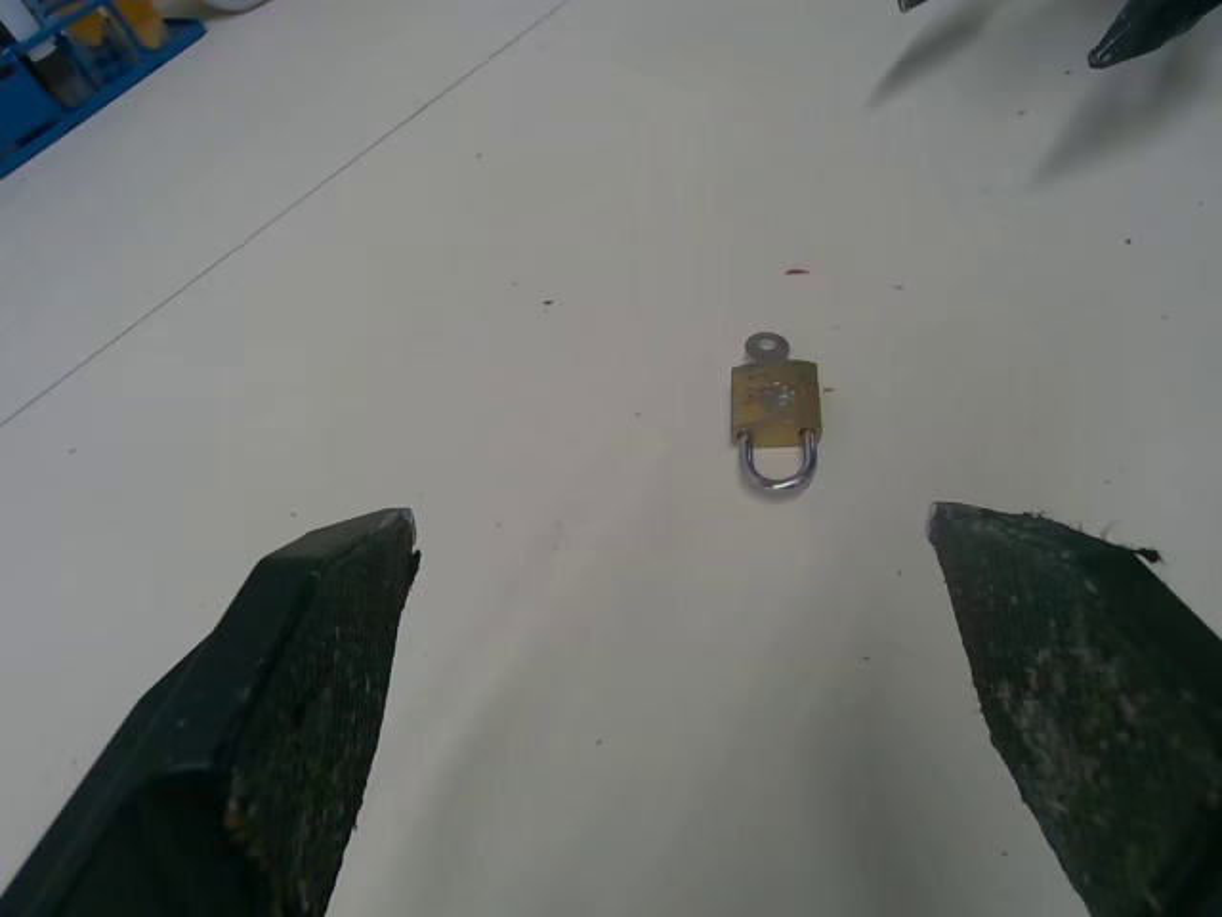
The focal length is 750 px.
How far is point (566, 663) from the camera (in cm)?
17.0
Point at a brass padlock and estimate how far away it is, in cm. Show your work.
Location: (774, 390)
Opposite edges: (734, 411), (820, 411)
Size in the image = 820 - 734 = 86 px
Actual size ~ 2.1 cm
Distance = focal length * actual size / size in the image = 750 * 2.1 / 86 = 18.3 cm
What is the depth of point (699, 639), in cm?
16.5
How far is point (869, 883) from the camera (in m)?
0.110
